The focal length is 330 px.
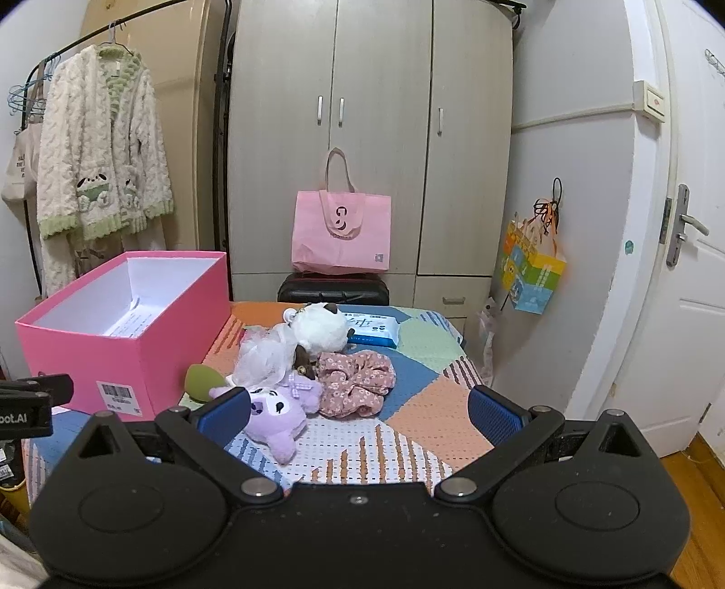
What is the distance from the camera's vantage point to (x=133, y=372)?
0.261 meters

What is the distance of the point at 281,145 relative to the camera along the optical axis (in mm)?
1029

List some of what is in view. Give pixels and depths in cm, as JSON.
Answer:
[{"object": "patchwork bed", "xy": [408, 435], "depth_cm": 32.6}]

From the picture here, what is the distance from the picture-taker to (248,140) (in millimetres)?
1006

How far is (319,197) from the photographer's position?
106.2 cm

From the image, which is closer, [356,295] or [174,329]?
[174,329]

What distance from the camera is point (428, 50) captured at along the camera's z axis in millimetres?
924

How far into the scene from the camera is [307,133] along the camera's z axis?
40.25 inches

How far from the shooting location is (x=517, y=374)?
1.124 meters

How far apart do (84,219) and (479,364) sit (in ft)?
5.007

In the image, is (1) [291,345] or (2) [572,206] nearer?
(1) [291,345]

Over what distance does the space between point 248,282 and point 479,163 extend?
0.981 metres

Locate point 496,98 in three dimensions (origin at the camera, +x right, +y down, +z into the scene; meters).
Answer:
(0.532, -0.822, 1.017)

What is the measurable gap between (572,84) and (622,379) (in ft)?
2.962

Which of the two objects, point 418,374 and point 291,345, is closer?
point 291,345

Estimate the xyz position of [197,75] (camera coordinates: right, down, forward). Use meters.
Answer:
(-0.617, -0.917, 0.948)

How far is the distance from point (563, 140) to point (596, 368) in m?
0.698

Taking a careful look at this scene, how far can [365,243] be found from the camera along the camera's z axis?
1067 mm
